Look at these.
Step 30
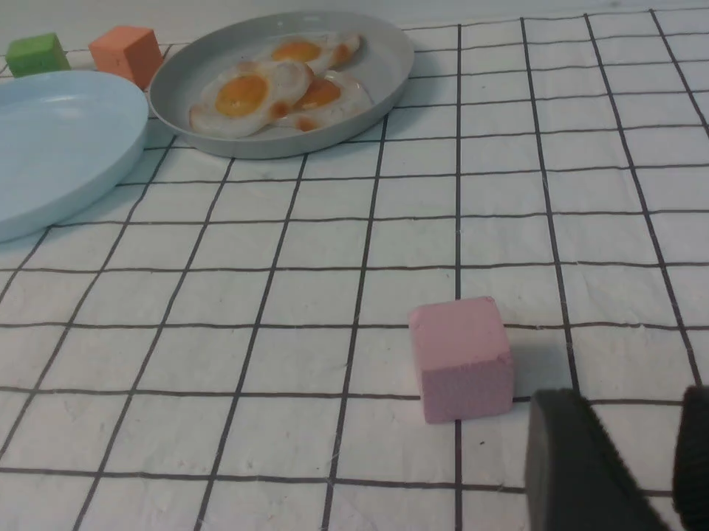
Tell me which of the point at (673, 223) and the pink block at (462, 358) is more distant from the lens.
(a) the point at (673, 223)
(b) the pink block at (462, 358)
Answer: a
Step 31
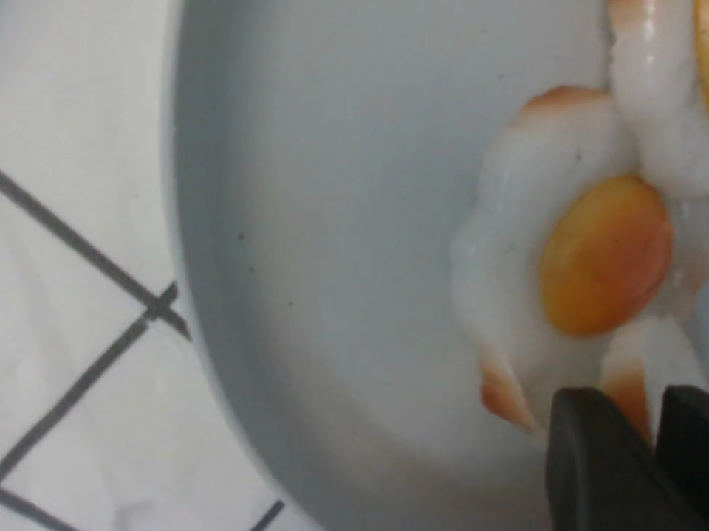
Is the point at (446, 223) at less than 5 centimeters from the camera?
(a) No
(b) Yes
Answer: a
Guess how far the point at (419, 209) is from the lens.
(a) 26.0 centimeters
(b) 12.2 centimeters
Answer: b
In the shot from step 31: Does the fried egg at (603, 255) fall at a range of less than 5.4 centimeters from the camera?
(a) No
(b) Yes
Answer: a
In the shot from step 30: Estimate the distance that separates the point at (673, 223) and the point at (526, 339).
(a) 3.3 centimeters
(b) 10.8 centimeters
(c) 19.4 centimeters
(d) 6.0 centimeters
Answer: b
